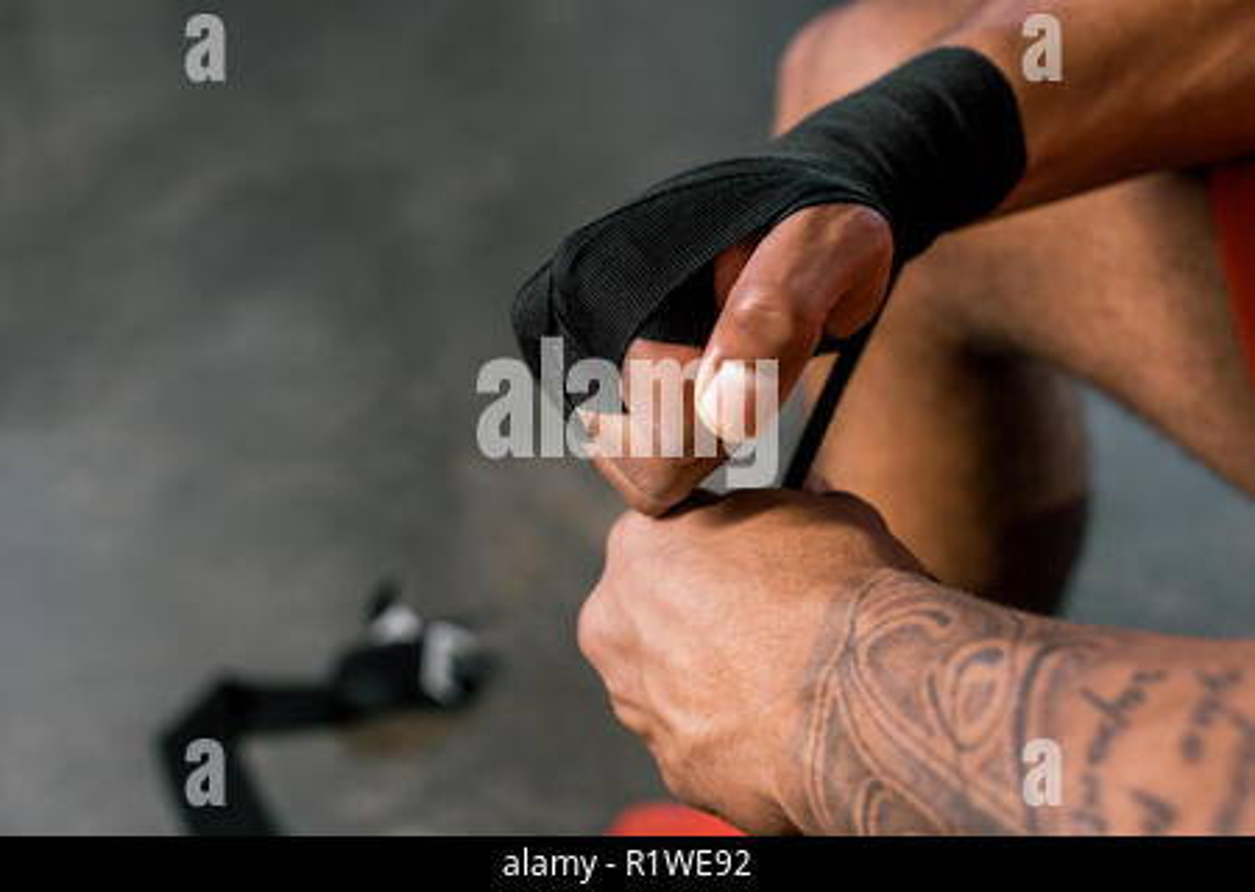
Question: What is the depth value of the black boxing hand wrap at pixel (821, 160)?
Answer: 0.581 m.

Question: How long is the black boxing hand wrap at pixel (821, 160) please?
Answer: 0.165 m.

